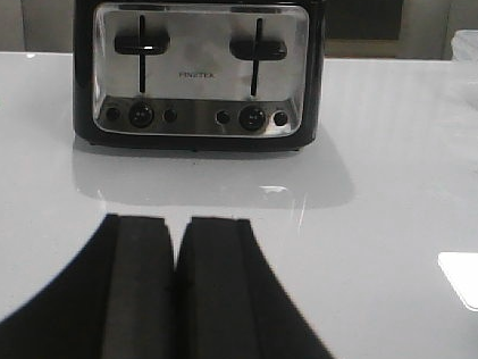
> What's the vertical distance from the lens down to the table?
~27.4cm
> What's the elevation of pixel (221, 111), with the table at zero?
~5.4cm
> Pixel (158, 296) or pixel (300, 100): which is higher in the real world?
pixel (158, 296)
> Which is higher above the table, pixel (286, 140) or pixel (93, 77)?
pixel (93, 77)
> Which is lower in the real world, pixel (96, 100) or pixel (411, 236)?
pixel (411, 236)
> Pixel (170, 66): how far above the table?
~10.0cm
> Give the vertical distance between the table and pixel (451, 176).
~0.0cm
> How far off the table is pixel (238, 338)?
~21.5cm
